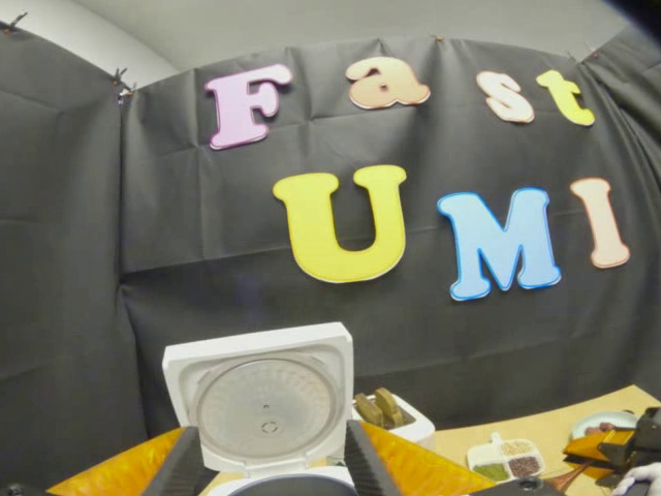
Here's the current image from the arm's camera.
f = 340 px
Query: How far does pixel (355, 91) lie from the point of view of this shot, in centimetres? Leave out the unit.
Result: 95
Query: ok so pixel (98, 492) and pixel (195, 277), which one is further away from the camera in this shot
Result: pixel (195, 277)
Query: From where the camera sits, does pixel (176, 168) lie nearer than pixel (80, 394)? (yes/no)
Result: No.
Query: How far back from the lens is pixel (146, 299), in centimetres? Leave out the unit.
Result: 88
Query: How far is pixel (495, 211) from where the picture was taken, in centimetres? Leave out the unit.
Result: 87
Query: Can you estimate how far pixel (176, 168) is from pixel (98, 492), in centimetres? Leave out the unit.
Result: 106
